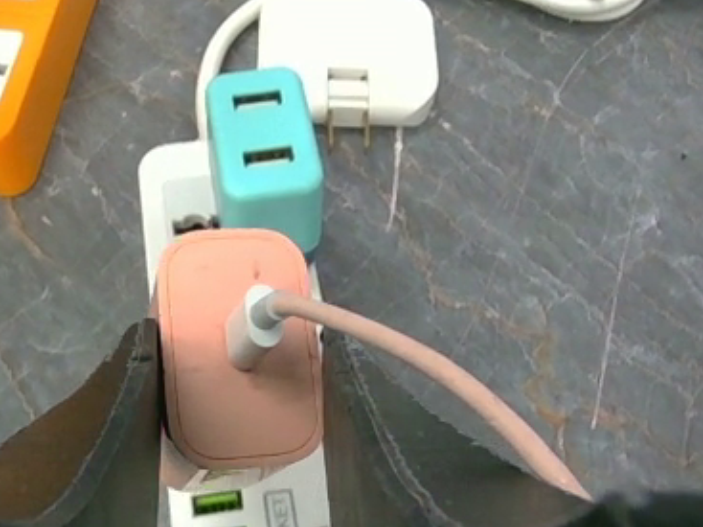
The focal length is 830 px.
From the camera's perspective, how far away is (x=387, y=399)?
0.107 metres

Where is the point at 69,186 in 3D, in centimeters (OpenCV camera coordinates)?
(-9.9, -2.7, 28.0)

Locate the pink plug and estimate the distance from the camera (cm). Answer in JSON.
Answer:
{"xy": [236, 366], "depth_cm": 13.7}

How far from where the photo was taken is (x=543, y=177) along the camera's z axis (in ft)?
0.989

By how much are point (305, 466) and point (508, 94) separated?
17.1 cm

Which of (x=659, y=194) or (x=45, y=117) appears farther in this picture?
(x=659, y=194)

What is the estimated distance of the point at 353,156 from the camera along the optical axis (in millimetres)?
297

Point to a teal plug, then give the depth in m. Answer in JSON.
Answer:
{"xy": [267, 148], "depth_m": 0.204}

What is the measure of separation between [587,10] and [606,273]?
10.7cm

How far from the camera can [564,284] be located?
0.282 metres

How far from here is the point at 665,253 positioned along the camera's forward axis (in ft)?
0.957

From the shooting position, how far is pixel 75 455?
0.280 feet

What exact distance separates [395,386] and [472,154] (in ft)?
0.660

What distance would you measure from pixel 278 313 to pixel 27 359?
155mm

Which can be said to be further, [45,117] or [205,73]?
[205,73]

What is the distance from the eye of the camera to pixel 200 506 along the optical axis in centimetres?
20.6

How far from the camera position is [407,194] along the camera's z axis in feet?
0.959

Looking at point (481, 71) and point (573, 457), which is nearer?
point (573, 457)

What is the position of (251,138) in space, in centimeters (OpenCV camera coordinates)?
(-2.5, -3.1, 20.5)
